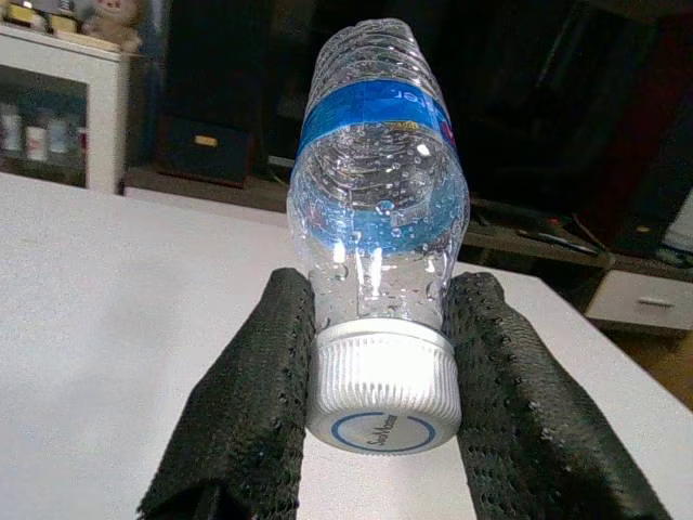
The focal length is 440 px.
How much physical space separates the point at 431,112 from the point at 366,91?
0.064ft

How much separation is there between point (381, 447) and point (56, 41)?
1.162m

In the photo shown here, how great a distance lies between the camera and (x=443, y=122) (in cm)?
12.8

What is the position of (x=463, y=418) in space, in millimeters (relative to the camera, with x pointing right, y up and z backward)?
(22, -31, -83)

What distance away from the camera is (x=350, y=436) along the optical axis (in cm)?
8.7

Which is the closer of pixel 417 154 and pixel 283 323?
pixel 283 323

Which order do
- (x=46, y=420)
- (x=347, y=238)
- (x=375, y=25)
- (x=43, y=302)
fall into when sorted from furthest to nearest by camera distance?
1. (x=43, y=302)
2. (x=46, y=420)
3. (x=375, y=25)
4. (x=347, y=238)

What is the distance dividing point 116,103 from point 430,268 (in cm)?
110.6

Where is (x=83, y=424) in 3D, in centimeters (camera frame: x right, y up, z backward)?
(-16.3, -10.5, -26.7)

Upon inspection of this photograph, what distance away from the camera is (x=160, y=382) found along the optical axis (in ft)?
1.028

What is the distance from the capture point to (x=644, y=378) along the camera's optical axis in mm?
510

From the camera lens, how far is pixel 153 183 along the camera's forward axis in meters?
1.085

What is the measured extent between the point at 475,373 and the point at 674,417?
50.7cm

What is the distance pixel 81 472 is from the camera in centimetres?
23.8

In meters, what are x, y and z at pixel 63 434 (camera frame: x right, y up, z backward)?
(-0.169, -0.107, -0.257)

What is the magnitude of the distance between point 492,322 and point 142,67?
1267mm

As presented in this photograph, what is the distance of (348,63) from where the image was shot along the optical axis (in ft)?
0.480

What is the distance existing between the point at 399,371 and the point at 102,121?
44.95 inches

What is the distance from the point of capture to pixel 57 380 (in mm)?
293

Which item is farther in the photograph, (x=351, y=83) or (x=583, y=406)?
(x=351, y=83)

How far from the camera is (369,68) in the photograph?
0.459 ft

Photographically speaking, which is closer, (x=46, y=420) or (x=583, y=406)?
(x=583, y=406)

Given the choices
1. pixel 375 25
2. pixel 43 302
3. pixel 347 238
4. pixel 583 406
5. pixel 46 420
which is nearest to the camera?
pixel 583 406
